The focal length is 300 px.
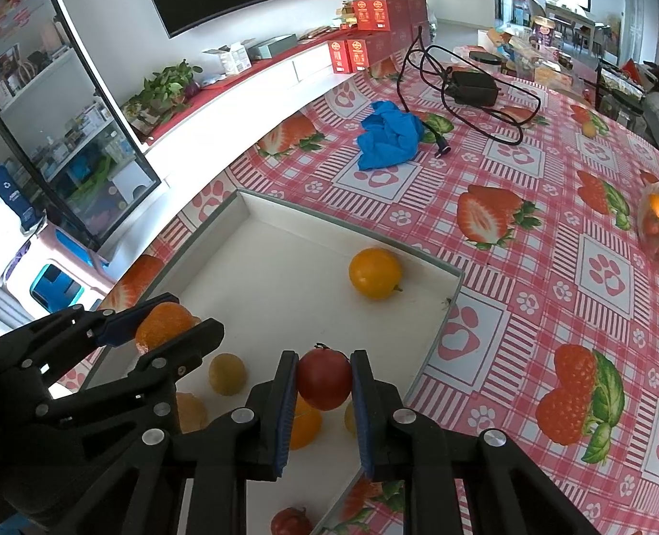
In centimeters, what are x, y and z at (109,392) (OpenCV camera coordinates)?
(-8.7, 4.8, 8.6)

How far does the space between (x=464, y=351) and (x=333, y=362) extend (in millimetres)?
116

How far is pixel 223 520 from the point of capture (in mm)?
38

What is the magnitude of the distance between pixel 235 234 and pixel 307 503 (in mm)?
233

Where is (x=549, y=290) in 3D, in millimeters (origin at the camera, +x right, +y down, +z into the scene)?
(175, 15, 187)

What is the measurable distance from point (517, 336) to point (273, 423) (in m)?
0.180

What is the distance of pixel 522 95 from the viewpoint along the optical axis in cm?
37.1

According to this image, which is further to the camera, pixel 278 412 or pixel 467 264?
pixel 467 264

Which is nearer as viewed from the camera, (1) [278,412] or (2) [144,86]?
(1) [278,412]

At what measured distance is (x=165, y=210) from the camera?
126.1cm

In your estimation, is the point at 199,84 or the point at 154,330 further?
the point at 199,84

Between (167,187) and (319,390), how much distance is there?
1588 millimetres

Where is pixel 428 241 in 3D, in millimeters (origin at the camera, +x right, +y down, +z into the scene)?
(81, -22, 233)

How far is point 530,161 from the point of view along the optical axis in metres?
0.271

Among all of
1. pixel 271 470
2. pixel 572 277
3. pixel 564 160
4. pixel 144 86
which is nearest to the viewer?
pixel 271 470

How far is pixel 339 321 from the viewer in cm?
20.4

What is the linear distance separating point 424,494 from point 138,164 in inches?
62.80

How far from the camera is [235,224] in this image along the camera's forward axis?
27.1 cm

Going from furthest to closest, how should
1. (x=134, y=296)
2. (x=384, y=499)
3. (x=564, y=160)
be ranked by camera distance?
(x=564, y=160), (x=134, y=296), (x=384, y=499)

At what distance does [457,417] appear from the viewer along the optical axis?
0.155 m

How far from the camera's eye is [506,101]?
1.185 ft

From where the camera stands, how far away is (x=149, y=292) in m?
0.214

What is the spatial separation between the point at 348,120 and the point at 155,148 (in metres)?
1.283
